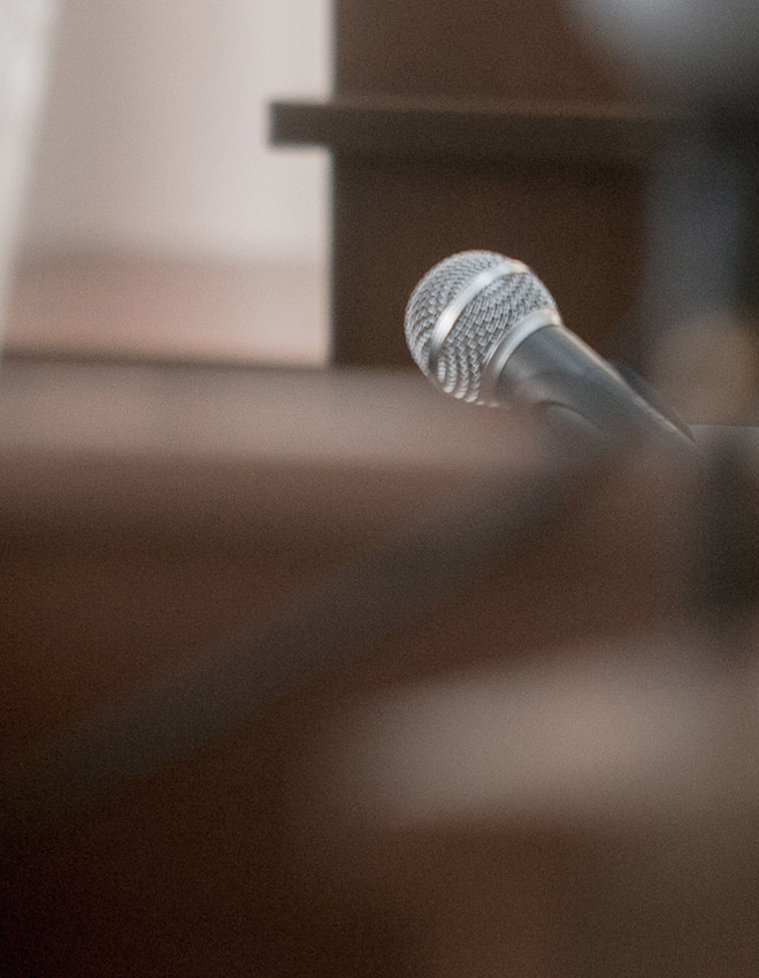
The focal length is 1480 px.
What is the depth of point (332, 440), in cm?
56.9
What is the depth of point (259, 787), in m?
0.586
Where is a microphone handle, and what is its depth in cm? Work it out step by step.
Position in the image: (582, 391)
Edge pixels: (511, 354), (692, 449)
Span in pixels = √((692 - 511)² + (449 - 354)²) = 204 px
True span ≈ 6.6 cm
Depth = focal length × true span / span in pixels = 1480 × 6.6 / 204 = 47.9 cm
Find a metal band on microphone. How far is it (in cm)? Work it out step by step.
Position in the image: (465, 302)
Edge pixels: (427, 361), (510, 258)
Span in pixels = √((510 - 427)² + (361 - 258)²) = 132 px
True span ≈ 4.6 cm
Depth = focal length × true span / span in pixels = 1480 × 4.6 / 132 = 51.6 cm
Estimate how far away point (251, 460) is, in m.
0.558
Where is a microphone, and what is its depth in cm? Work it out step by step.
Position in the image: (522, 352)
Edge pixels: (416, 288), (692, 447)
Span in pixels = √((692 - 416)² + (447 - 288)²) = 319 px
True span ≈ 10.9 cm
Depth = focal length × true span / span in pixels = 1480 × 10.9 / 319 = 50.6 cm
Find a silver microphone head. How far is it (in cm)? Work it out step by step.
Position in the image: (469, 316)
Edge pixels: (424, 374), (514, 260)
Span in pixels = √((514 - 424)² + (374 - 260)²) = 145 px
True span ≈ 5.0 cm
Depth = focal length × true span / span in pixels = 1480 × 5.0 / 145 = 51.0 cm
